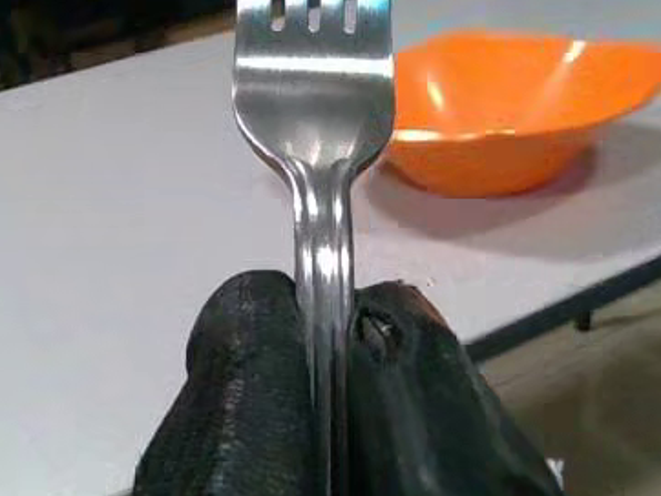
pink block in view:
No.
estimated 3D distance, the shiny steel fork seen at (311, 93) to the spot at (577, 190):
34.9 centimeters.
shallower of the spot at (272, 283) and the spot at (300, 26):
The spot at (272, 283).
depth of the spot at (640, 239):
38.1 centimeters.
